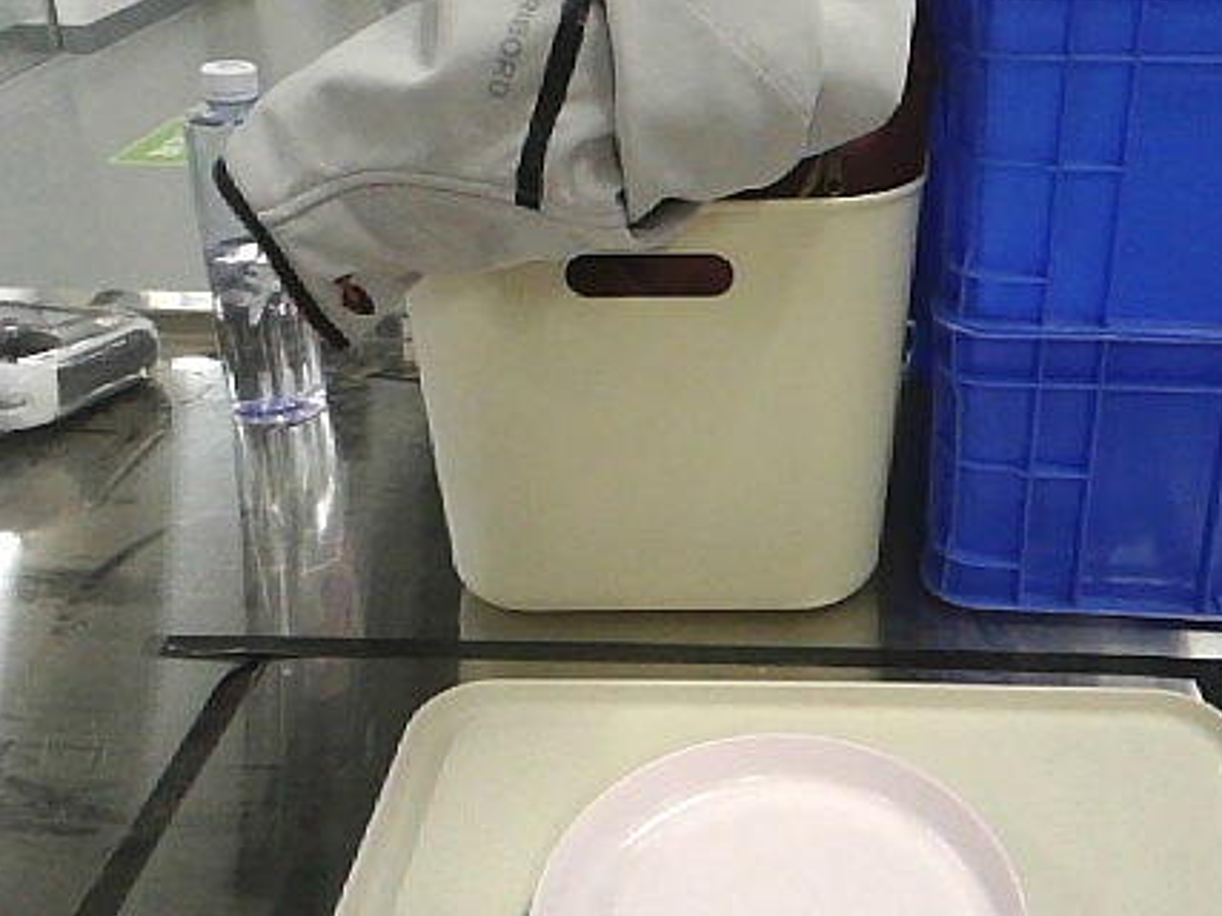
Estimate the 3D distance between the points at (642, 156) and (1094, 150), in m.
0.22
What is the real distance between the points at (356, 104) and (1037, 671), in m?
0.41
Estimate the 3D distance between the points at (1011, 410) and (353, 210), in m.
0.32
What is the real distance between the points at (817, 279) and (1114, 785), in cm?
26.2
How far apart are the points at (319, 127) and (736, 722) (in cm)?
32.4
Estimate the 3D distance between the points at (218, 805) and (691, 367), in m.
0.28
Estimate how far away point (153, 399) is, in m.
0.96
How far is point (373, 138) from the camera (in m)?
0.53
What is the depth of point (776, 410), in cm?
67.6
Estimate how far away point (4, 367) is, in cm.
87.8
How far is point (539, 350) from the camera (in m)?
0.66
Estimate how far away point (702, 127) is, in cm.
53.2
